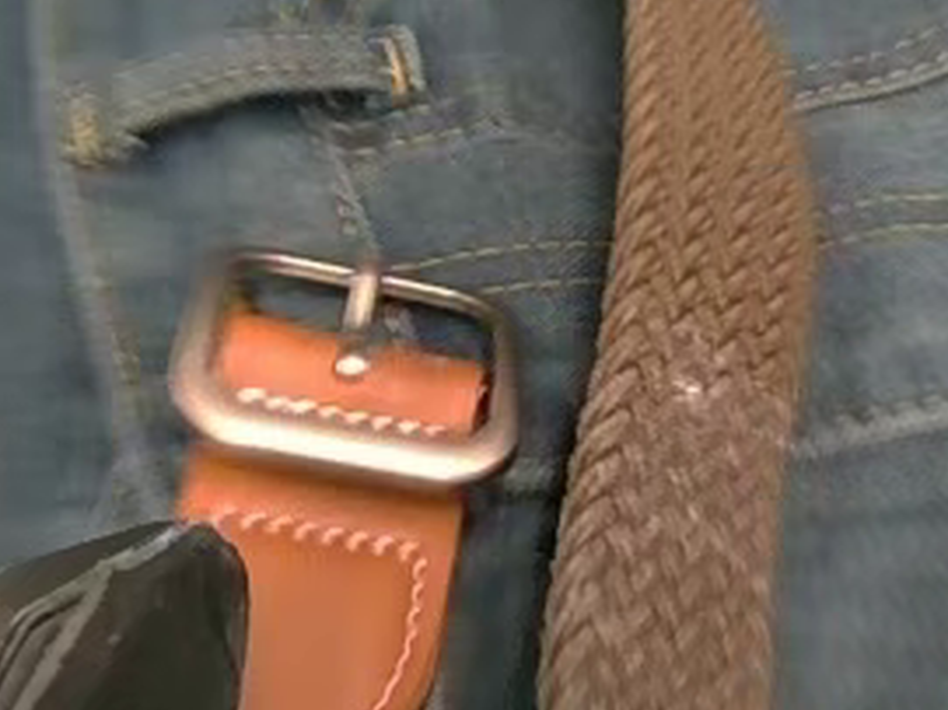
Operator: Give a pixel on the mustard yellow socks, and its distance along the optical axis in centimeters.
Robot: I can't find the mustard yellow socks in this picture.
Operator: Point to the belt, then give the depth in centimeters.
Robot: x=673, y=232, 15.3 cm
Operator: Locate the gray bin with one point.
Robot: I can't spot any gray bin.
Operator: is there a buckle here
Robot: Yes
